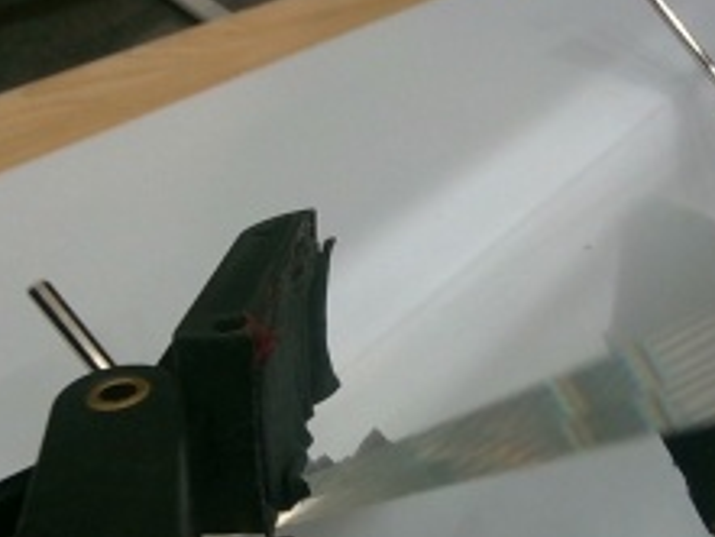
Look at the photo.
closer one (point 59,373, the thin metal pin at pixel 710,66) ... Point 59,373
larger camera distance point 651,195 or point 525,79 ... Point 525,79
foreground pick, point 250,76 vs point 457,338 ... Point 457,338
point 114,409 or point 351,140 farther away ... Point 351,140
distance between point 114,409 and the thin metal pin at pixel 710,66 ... 15 in
